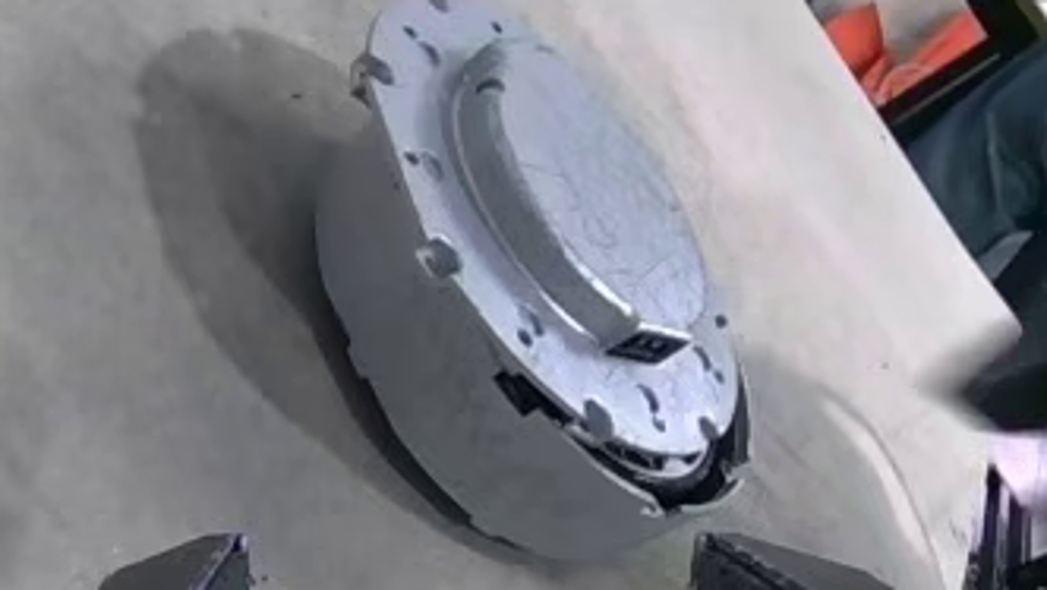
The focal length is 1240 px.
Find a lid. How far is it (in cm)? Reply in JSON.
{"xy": [569, 216], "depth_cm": 18.7}
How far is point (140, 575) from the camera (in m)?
0.118
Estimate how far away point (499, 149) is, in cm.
18.4
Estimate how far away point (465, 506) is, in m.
0.189
